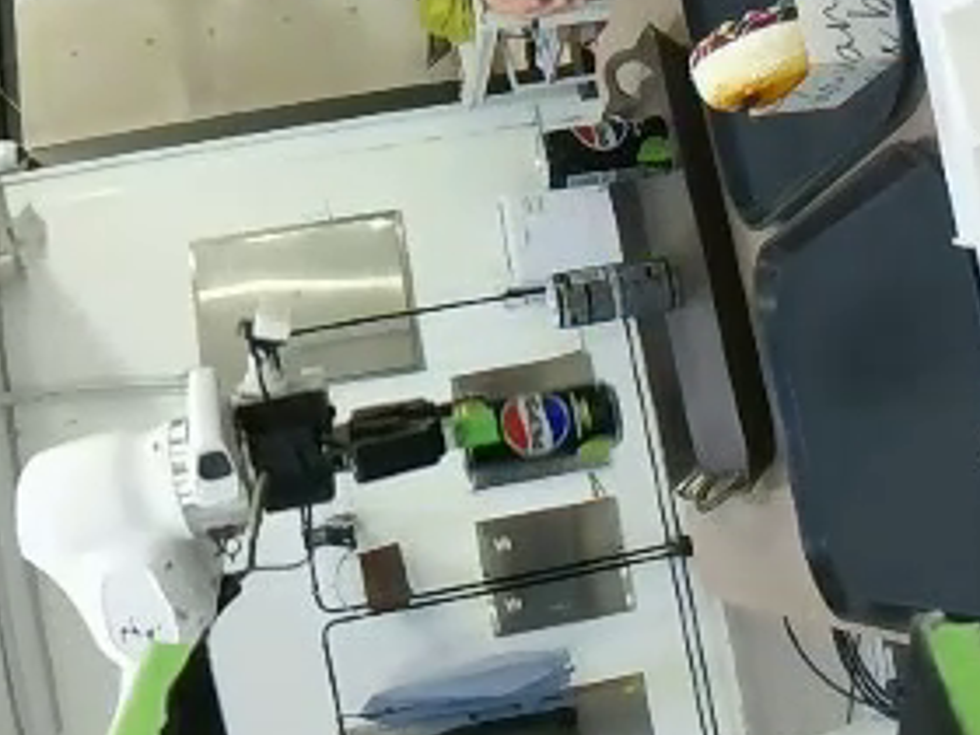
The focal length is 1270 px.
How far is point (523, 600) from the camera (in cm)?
362.8
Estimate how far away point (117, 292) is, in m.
3.623
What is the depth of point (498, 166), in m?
3.832
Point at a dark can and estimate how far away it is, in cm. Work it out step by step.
Position in the image: (614, 148)
Endpoints: (542, 164), (669, 140)
Size in pixels = √((669 - 542)² + (164 - 140)²) = 129 px
Physical size ≈ 11.0 cm
Distance = focal length · physical size / size in pixels = 1270 · 11.0 / 129 = 108.3 cm
